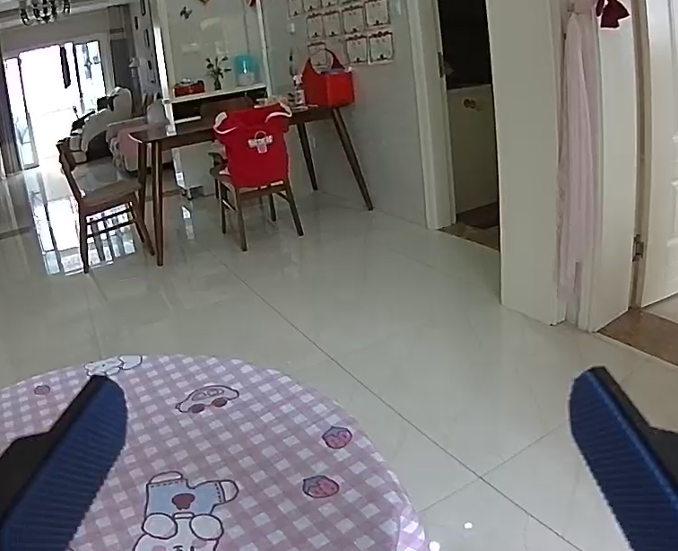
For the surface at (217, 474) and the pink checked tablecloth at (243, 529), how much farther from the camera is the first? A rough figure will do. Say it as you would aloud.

Six centimetres.

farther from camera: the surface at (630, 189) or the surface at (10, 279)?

The surface at (10, 279).

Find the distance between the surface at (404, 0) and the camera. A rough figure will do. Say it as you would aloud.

Two hundred sixty-seven centimetres.

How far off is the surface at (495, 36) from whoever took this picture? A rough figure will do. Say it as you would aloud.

One hundred seventy-four centimetres.

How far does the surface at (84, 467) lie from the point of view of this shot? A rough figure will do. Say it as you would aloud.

Ten centimetres.

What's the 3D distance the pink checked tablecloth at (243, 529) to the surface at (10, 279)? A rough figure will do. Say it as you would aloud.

Three hundred thirty-eight centimetres.

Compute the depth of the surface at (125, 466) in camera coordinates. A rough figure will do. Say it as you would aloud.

Forty-seven centimetres.

